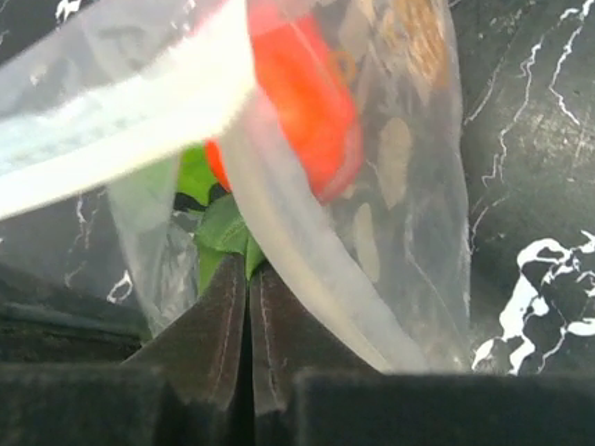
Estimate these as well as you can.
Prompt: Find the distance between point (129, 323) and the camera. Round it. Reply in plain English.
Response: Approximately 14 cm.

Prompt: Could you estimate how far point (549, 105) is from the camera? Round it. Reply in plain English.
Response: Depth: 28 cm.

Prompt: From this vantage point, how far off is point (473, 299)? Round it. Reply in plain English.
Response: Looks like 30 cm.

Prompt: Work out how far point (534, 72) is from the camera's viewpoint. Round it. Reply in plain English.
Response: The camera is 28 cm from point (534, 72).

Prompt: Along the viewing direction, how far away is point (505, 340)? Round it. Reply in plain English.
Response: 29 cm.

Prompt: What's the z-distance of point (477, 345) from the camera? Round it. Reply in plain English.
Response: Maybe 30 cm.

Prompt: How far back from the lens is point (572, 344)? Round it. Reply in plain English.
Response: Maybe 28 cm.

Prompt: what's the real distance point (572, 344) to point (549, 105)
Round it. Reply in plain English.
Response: Roughly 11 cm in a straight line.

